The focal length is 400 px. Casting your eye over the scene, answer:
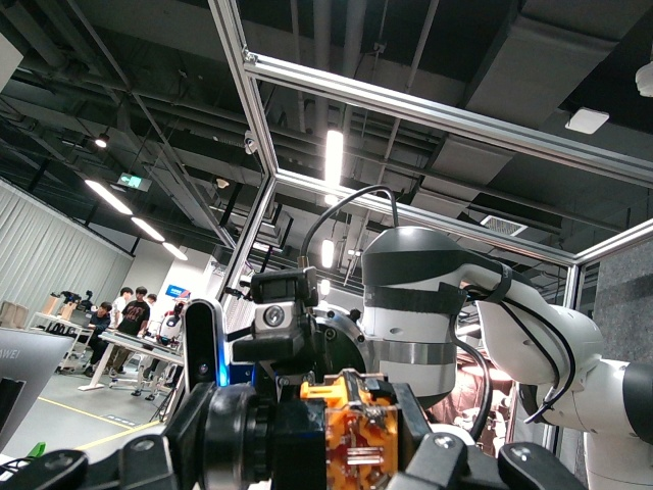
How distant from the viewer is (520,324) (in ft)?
1.399

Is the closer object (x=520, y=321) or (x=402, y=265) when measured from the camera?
(x=402, y=265)

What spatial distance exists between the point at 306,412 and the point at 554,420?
48.2 cm

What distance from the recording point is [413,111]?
90.0 cm

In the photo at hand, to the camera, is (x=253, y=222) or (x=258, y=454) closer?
(x=258, y=454)

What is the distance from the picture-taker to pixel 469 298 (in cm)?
42.8

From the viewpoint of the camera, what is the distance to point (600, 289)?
61.25 inches

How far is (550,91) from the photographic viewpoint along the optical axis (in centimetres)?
270.6

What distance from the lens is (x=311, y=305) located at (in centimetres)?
21.5

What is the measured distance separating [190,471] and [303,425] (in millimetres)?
38

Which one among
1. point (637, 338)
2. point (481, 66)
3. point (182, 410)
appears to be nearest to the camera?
point (182, 410)

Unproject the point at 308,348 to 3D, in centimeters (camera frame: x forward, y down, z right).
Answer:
(19.0, 4.8, -1.0)

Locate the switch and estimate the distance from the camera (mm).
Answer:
(352, 434), 124 mm

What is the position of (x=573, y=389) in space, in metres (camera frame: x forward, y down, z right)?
(0.455, 0.163, 0.283)

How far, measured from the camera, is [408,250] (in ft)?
1.236

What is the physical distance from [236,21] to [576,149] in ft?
2.664

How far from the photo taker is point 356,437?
0.124 m

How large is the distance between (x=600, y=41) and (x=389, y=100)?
2.260 metres
